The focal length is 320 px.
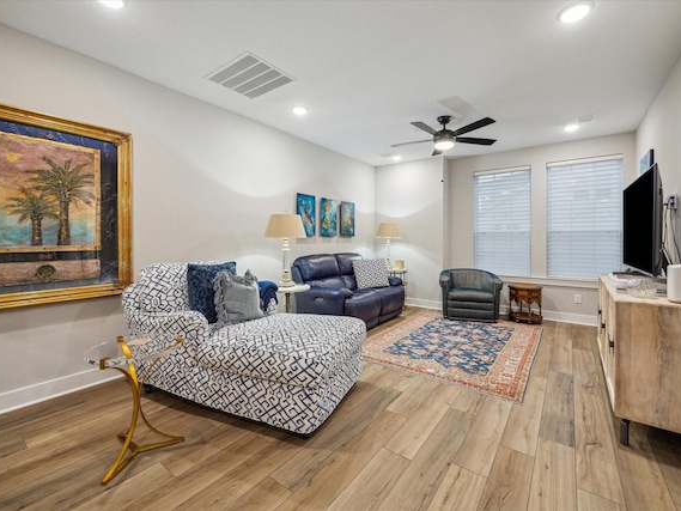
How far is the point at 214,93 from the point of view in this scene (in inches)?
124

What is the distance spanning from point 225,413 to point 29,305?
1.61 meters

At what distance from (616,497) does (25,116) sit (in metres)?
4.16

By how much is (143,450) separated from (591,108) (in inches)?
197

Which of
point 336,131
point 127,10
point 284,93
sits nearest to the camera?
point 127,10

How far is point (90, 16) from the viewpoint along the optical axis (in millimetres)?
2056

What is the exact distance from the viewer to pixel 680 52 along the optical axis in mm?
2480

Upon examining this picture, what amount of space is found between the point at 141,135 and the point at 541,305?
5518mm

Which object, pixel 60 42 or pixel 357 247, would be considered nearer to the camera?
pixel 60 42

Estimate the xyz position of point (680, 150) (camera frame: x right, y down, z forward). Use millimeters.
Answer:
(2627, -815, 2542)

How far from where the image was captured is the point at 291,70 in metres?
2.70

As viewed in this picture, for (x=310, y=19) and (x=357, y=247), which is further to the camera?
(x=357, y=247)

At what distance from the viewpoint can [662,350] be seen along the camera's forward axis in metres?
1.78

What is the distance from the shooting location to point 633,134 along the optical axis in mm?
4345

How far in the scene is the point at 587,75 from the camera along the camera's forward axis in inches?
112

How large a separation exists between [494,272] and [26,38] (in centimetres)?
604

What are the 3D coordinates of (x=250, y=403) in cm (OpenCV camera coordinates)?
(-58, 95, 203)

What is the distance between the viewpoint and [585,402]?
2.40 metres

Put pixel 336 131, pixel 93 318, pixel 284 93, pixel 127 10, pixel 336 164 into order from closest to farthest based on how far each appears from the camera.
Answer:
pixel 127 10 → pixel 93 318 → pixel 284 93 → pixel 336 131 → pixel 336 164

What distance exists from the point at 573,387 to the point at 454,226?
11.5ft

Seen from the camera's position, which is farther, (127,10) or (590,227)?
(590,227)

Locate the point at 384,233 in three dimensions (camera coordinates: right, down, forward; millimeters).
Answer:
(751, -368, 5502)

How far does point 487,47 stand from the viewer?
7.92ft
